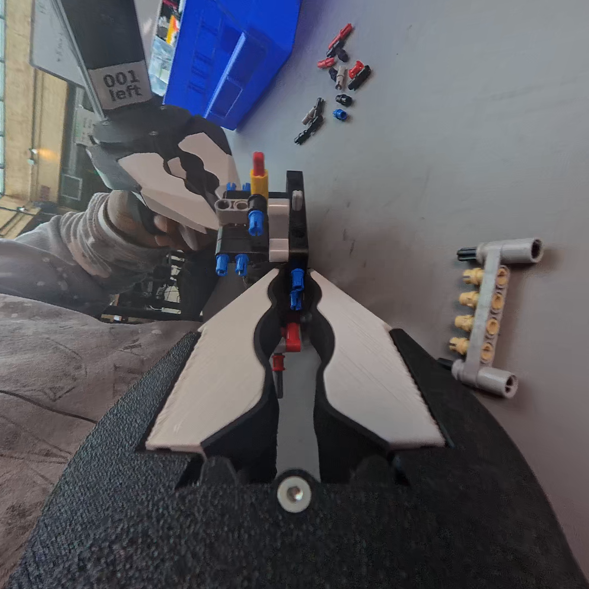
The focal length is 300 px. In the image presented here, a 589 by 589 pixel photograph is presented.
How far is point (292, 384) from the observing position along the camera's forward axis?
0.193 m

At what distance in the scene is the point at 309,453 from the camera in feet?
0.534

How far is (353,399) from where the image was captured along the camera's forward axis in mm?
72

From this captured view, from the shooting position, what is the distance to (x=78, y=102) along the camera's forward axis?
5.026 m

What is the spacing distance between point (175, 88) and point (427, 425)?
530mm

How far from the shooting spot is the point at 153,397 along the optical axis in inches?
2.88

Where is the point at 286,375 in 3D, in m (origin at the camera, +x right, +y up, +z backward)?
(-0.005, -0.055, -0.201)

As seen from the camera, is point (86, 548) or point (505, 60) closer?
point (86, 548)

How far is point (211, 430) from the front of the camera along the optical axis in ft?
0.215

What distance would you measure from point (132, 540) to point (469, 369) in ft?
0.309

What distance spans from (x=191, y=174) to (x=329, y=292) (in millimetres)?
167

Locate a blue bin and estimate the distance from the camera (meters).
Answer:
[246,41], 0.289 meters

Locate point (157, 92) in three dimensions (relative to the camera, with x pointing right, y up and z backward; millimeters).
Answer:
(-1133, 1684, -2564)

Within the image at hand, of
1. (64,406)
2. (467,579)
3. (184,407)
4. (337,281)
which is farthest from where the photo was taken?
(64,406)

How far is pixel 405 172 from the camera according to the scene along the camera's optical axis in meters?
0.145

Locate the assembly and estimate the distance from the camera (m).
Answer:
[269, 226], 0.119 m

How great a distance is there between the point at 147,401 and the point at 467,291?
10.6cm

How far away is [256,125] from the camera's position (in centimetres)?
38.1

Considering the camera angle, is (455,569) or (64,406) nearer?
(455,569)
